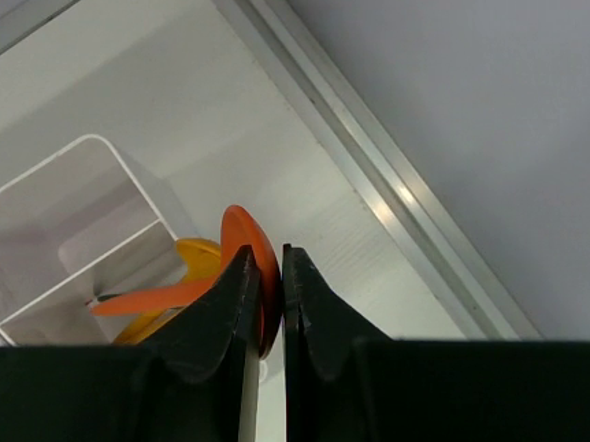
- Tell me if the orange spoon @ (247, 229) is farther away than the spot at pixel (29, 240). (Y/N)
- N
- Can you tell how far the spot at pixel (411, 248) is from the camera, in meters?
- around 0.390 meters
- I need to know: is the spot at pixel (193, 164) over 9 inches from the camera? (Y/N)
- Y
